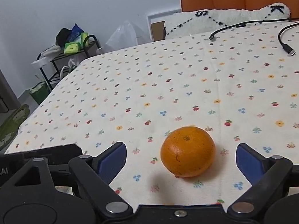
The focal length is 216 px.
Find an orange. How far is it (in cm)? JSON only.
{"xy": [188, 151], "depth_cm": 15.6}
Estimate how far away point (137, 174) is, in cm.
18.6
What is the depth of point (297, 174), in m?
0.079
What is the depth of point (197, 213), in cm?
5.6
